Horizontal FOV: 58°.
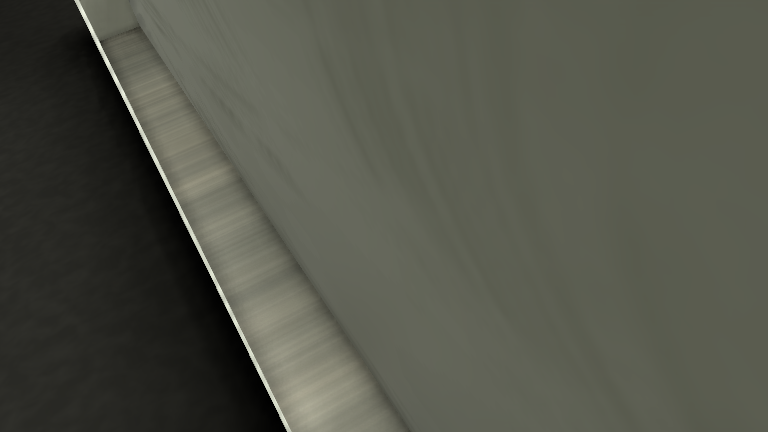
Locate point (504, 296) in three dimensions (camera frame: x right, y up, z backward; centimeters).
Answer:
(7.9, -5.3, -45.9)

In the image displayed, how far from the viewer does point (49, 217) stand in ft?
5.815

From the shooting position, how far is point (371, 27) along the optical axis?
0.459 m

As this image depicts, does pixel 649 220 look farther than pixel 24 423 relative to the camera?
No

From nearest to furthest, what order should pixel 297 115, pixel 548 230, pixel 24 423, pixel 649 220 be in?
pixel 649 220
pixel 548 230
pixel 297 115
pixel 24 423

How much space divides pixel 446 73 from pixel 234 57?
68.5 cm

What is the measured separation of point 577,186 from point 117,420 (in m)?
1.127

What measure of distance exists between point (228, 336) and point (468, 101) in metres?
1.050

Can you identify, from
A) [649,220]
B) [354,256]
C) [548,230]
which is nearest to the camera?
[649,220]

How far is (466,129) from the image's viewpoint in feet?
1.299

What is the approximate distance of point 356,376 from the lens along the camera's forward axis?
1.178m

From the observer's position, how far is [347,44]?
20.45 inches

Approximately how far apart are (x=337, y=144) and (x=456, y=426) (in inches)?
13.20

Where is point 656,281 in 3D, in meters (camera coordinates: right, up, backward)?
(0.114, -0.027, -0.292)

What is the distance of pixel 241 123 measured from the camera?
125.9cm

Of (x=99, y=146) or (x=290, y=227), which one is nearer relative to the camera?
(x=290, y=227)

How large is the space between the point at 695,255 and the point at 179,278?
1349mm

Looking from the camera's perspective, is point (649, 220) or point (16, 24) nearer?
point (649, 220)

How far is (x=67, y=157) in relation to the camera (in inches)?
78.62

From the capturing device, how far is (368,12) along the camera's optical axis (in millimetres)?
452

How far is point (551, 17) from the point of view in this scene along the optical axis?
0.276 m

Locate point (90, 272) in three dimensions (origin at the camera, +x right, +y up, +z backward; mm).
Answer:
(-657, -126, -1564)

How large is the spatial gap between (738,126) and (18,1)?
144.29 inches
